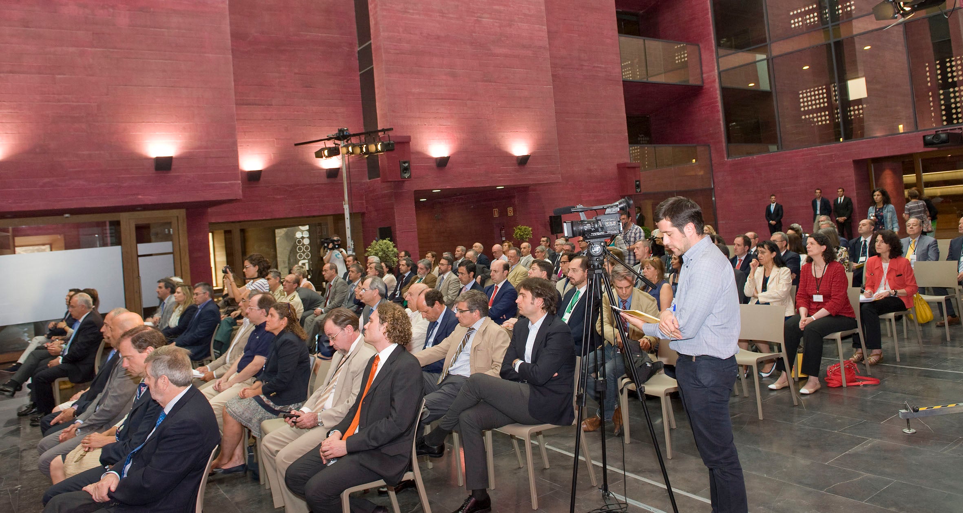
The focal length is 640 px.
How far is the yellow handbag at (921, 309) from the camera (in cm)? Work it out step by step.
Opposite edges: (913, 295), (928, 322)
True size ≈ 28.2 cm
Size in pixels = √((928 − 913)² + (322 − 295)²) = 31 px
Depth = focal length × true size / size in pixels = 640 × 28.2 / 31 = 582.2 cm
